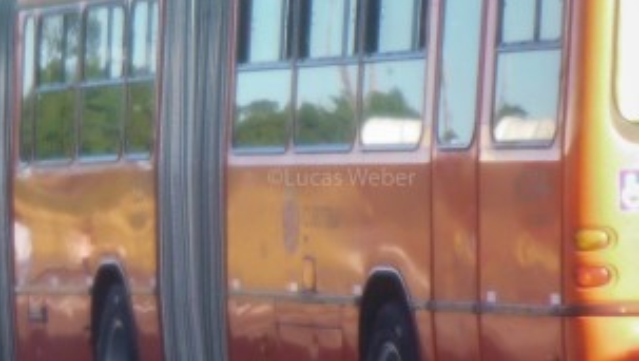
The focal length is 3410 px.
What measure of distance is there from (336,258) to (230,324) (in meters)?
1.78

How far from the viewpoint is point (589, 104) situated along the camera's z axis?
14.8 meters

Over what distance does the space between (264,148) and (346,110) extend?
1219 mm

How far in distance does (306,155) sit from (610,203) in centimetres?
357

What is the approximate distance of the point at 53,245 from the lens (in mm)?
22562

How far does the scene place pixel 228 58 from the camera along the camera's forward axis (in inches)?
766

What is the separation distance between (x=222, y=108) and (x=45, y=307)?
3745mm

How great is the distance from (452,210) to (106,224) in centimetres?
578

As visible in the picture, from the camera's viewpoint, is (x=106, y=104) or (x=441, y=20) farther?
(x=106, y=104)

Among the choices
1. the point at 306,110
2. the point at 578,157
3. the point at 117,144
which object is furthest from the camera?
the point at 117,144

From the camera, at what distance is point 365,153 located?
56.6 ft

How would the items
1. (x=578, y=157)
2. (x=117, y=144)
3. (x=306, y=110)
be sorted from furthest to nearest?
(x=117, y=144) → (x=306, y=110) → (x=578, y=157)

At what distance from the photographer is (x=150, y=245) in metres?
20.7

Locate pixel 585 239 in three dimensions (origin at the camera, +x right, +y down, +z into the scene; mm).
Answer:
(1151, 256, 14751)

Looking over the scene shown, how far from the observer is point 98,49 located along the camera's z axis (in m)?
22.0

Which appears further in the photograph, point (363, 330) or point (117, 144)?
point (117, 144)

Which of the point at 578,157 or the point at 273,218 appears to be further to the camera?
the point at 273,218

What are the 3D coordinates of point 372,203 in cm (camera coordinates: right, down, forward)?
(27, 12, 1714)

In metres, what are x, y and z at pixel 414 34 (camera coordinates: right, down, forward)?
(0.47, -0.72, 16.80)

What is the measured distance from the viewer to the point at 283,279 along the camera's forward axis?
18454mm

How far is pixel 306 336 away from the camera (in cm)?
1806

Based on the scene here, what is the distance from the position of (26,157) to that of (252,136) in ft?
14.9

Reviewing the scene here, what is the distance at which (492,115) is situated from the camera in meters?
15.7
